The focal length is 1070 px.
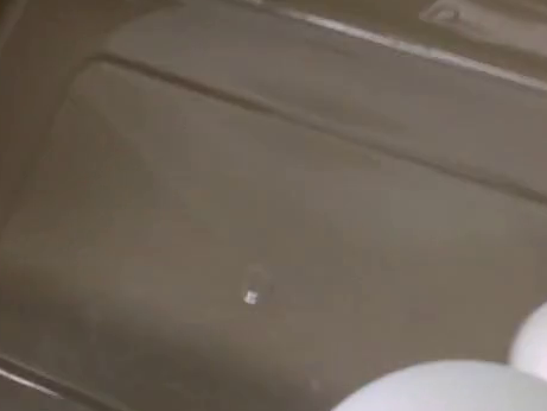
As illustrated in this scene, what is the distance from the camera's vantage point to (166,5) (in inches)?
14.06

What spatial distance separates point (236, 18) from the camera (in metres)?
0.34

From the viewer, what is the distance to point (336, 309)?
0.30 metres

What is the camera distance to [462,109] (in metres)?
0.30

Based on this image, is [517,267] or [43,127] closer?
[517,267]

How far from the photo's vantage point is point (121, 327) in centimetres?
33.1

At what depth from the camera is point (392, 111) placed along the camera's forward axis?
1.030 ft

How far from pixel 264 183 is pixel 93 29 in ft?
0.28

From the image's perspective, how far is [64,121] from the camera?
1.187 feet

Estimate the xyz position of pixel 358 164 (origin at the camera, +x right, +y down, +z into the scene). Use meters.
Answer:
(0.025, -0.012, 0.314)

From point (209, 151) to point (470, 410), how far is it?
0.792 ft

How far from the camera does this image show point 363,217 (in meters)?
0.31

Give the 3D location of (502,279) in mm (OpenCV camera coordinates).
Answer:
(62, 20, 287)

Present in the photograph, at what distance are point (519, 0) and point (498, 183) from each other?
51mm

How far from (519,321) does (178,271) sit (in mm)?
105

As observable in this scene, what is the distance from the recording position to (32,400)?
33.8 centimetres

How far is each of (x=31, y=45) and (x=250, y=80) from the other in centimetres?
8.1

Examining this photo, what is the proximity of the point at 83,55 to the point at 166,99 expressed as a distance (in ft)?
0.12

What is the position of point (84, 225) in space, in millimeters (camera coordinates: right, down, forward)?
(-58, 6, 347)
